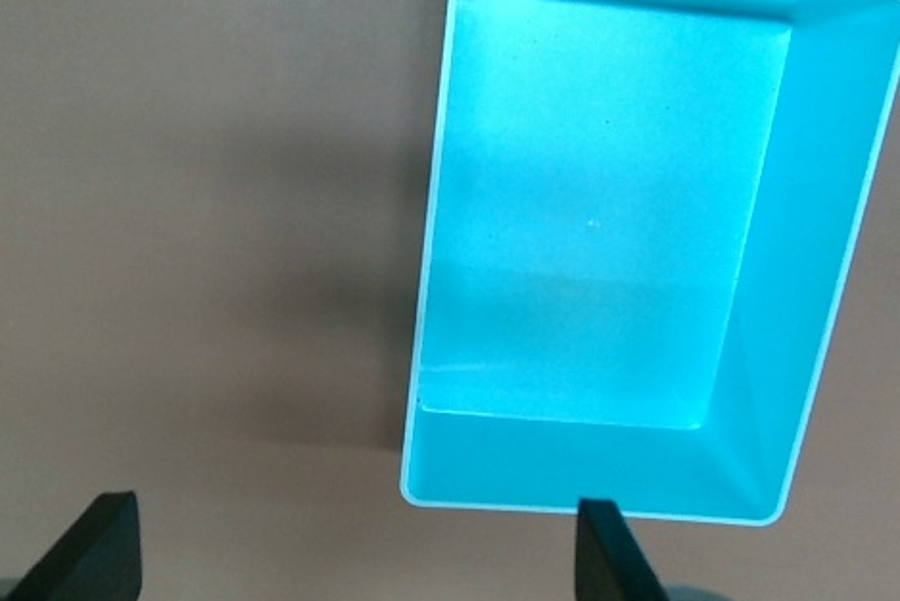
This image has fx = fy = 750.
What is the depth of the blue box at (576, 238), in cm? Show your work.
Physical span ≈ 25.3 cm
Edges: (429, 223), (847, 267)
Apparent span = √((847 − 429)² + (267 − 223)²) = 420 px
Distance from the camera = focal length × physical span / apparent span = 750 × 25.3 / 420 = 45.2 cm
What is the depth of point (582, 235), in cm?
51.2
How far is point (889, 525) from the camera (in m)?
0.583
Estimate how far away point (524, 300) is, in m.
0.524
